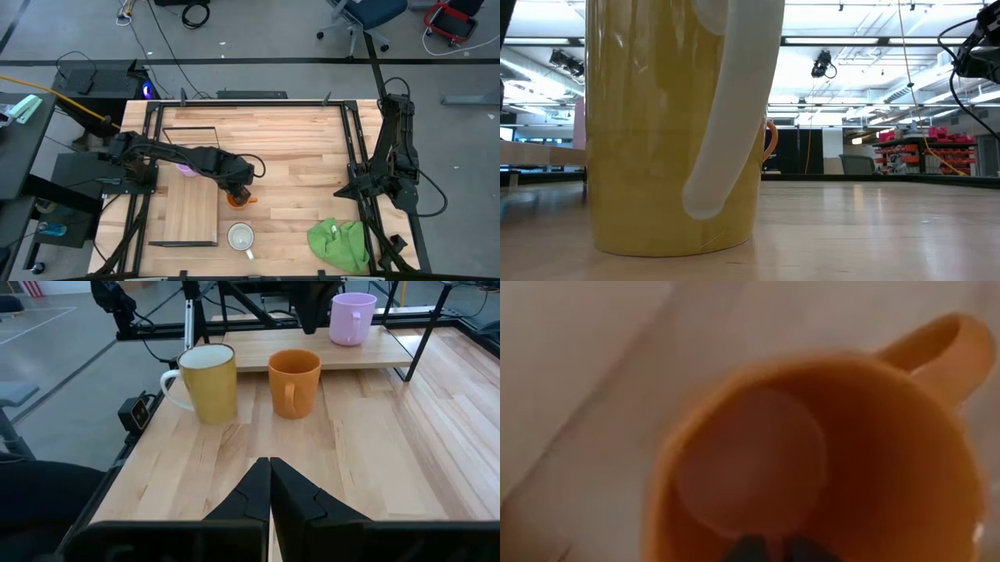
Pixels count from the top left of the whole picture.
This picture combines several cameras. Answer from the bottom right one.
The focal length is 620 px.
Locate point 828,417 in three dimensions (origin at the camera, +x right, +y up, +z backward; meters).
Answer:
(0.028, 0.001, -0.230)

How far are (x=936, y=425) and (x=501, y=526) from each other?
0.545 feet

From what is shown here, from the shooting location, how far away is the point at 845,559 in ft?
0.684

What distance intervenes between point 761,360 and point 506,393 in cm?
9.9

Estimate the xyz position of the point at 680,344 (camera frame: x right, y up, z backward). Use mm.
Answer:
(-27, 29, -242)

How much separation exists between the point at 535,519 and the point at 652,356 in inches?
3.09

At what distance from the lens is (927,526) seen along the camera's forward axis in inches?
7.03

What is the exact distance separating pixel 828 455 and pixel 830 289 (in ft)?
0.218

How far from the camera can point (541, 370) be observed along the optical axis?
0.759 feet

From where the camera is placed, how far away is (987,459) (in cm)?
27.6

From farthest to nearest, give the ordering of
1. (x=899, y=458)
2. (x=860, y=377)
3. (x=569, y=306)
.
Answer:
(x=569, y=306) > (x=899, y=458) > (x=860, y=377)

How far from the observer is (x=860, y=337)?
0.257m

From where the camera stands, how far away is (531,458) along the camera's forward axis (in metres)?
0.234

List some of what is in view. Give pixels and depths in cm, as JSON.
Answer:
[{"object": "handle", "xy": [941, 349], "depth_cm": 18.1}]

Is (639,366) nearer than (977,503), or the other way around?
(977,503)

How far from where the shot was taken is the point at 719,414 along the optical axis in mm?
237

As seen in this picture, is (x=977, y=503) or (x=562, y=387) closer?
(x=977, y=503)

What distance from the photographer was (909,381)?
15.6 centimetres
